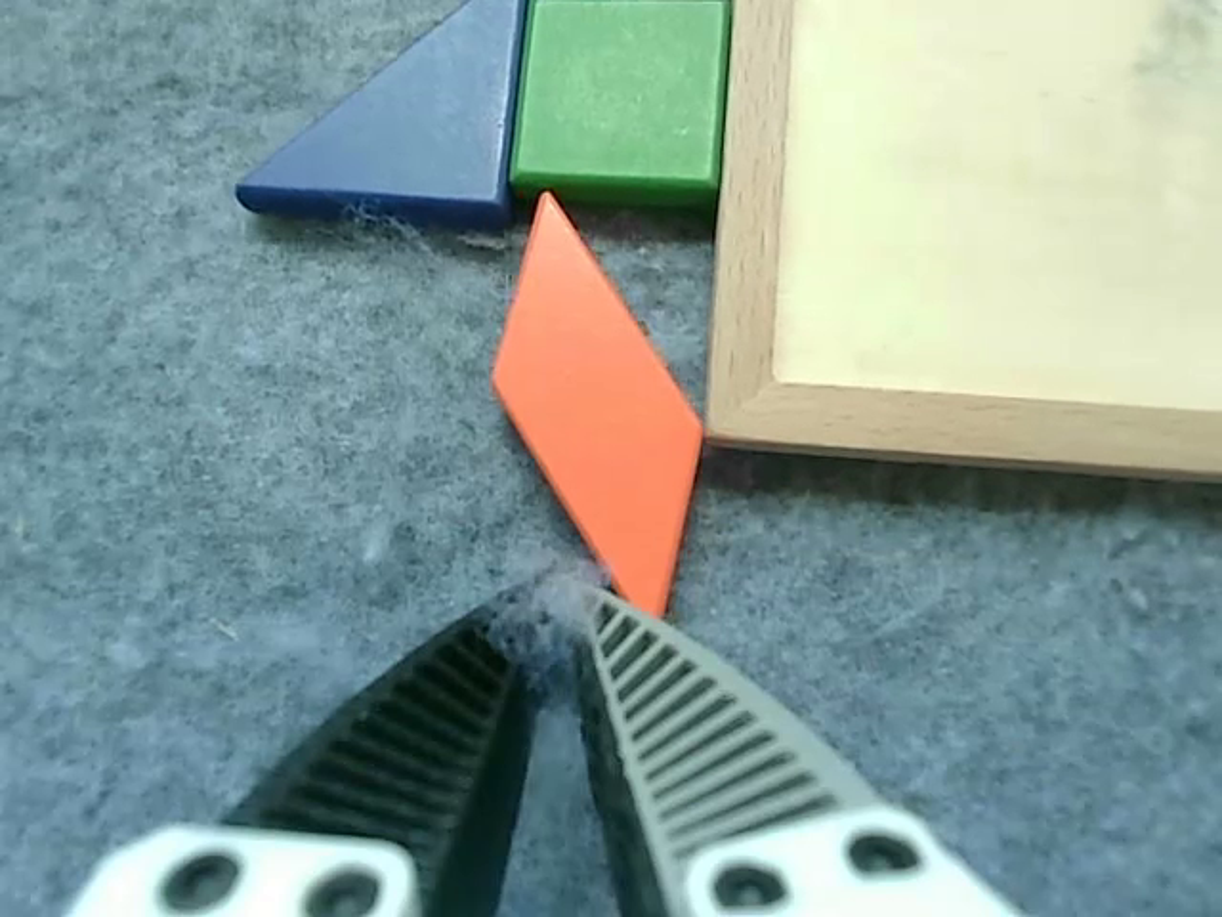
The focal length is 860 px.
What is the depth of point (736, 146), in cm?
14.1
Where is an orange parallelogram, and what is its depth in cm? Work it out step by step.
Location: (602, 449)
Edge pixels: (529, 451), (664, 365)
Span in the image = √((664 - 529)² + (451 - 365)²) = 160 px
Real span ≈ 2.5 cm
Distance from the camera = focal length · real span / span in the image = 860 · 2.5 / 160 = 13.4 cm
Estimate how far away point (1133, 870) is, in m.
0.13
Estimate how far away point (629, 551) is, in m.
0.13
